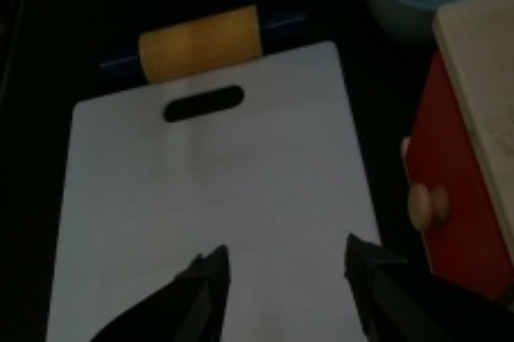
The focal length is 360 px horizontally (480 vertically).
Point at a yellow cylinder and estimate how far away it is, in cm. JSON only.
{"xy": [232, 37], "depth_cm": 32.0}
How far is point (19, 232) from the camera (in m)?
0.312
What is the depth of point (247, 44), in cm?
32.4
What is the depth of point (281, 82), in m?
0.333
